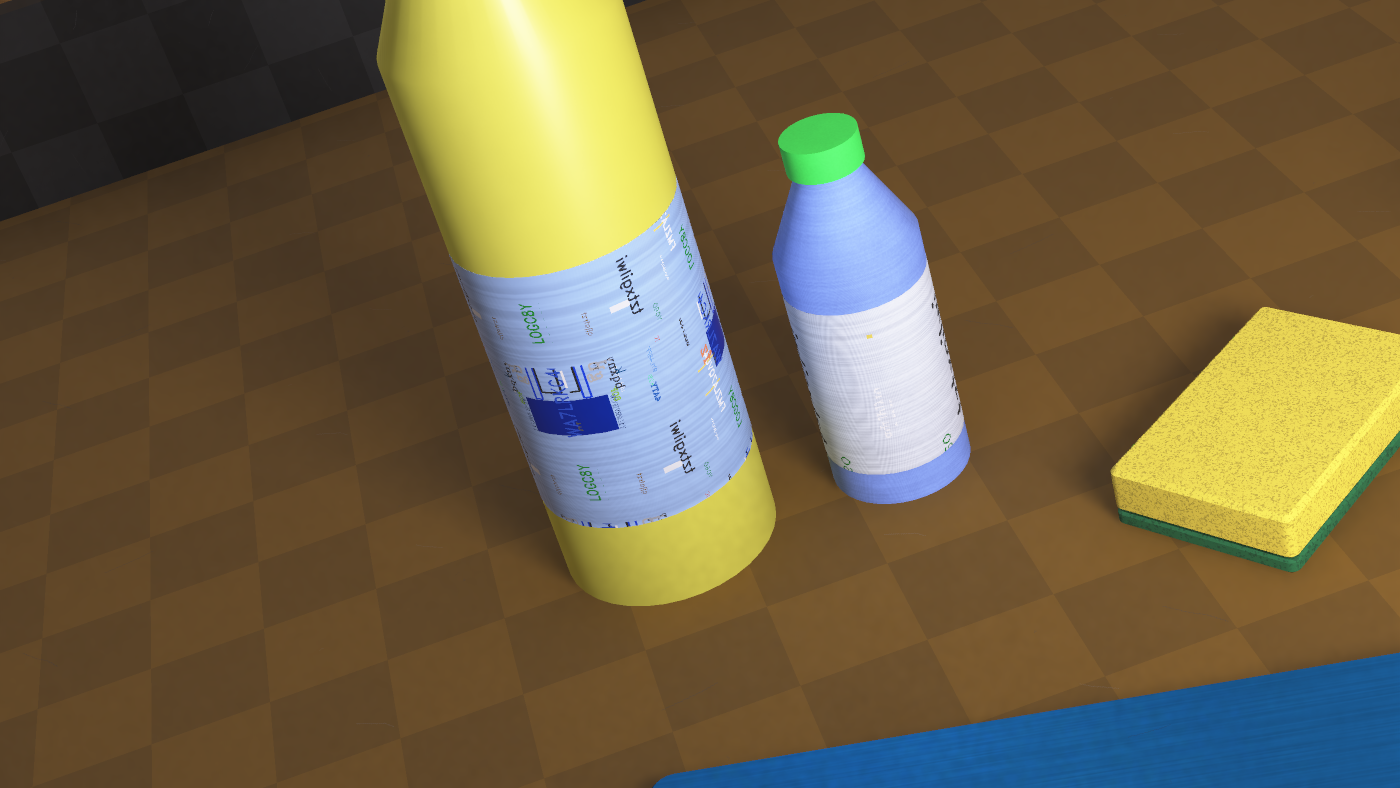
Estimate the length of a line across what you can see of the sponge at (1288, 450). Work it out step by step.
True size ≈ 7.9 cm
Edge pixels: (1197, 377), (1353, 503)
Apparent size = √((1353 − 1197)² + (503 − 377)²) = 201 px
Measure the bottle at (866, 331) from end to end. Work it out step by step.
True size ≈ 15.9 cm
Edge pixels: (815, 115), (907, 500)
Apparent size = √((907 − 815)² + (500 − 115)²) = 396 px
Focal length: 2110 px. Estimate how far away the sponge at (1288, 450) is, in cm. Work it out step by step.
Distance = focal length × true size ÷ apparent size = 2110 × 7.9 ÷ 201 = 82.9 cm
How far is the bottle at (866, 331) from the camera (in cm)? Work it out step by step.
Distance = focal length × true size ÷ apparent size = 2110 × 15.9 ÷ 396 = 84.7 cm
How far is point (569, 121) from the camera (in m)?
0.714
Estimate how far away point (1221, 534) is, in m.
0.760
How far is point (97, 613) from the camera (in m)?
0.921
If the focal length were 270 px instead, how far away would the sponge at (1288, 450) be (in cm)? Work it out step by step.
Distance = focal length × true size ÷ apparent size = 270 × 7.9 ÷ 201 = 10.6 cm
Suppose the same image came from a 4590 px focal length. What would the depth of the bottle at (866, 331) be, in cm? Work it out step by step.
Distance = focal length × true size ÷ apparent size = 4590 × 15.9 ÷ 396 = 184.3 cm
